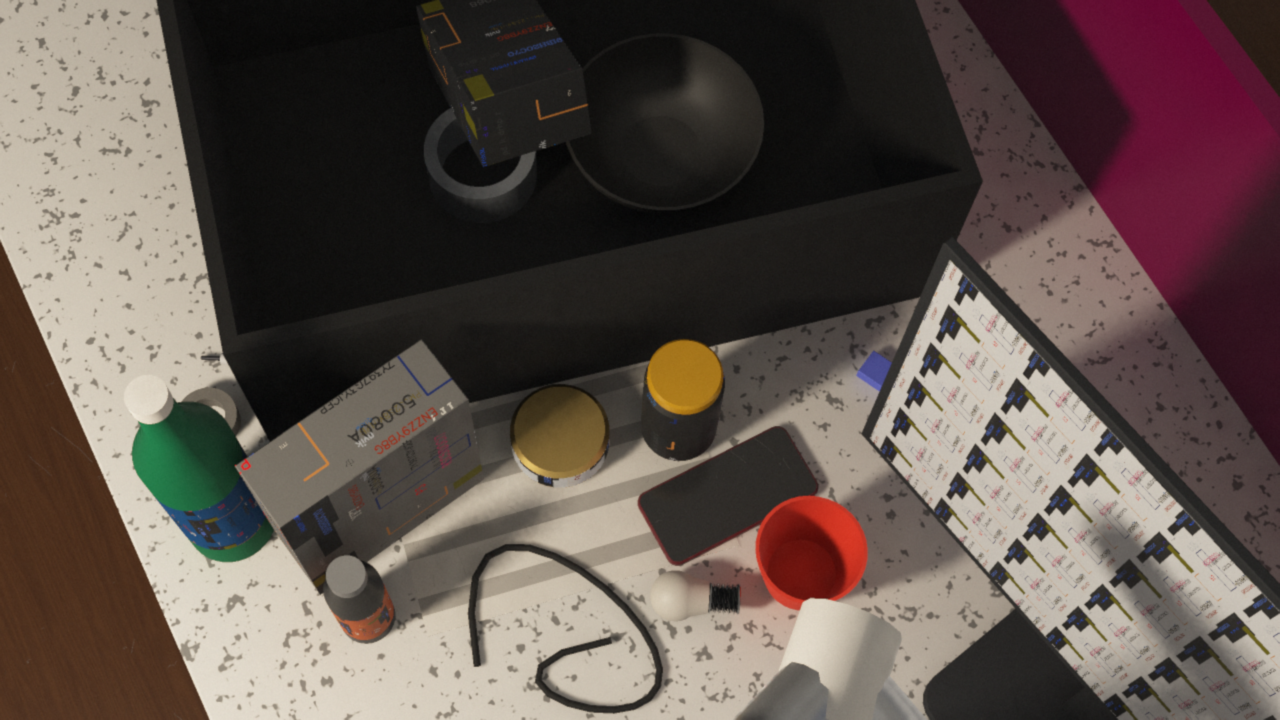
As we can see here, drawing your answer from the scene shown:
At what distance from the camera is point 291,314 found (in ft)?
5.058

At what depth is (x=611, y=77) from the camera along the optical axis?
5.251ft

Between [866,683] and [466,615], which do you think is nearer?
[866,683]

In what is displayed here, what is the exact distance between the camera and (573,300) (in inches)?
53.91

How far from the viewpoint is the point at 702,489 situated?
1484 millimetres

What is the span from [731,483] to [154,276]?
1.800 ft

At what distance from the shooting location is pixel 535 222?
1581 mm

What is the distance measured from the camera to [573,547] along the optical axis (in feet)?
4.827

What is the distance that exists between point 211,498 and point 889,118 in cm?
66.5

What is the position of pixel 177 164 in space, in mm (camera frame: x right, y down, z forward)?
(-426, -180, 1597)

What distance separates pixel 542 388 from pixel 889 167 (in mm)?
373

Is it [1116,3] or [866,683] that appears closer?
[866,683]

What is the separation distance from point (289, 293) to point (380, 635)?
32.6cm

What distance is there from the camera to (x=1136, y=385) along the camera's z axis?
5.049 feet

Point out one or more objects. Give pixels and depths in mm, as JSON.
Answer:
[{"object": "bottle", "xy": [358, 600], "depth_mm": 1335}]

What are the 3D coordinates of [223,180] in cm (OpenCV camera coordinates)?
(-35.4, -15.3, 147.5)

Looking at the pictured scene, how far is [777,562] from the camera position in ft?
4.814

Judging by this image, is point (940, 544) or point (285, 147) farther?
point (285, 147)
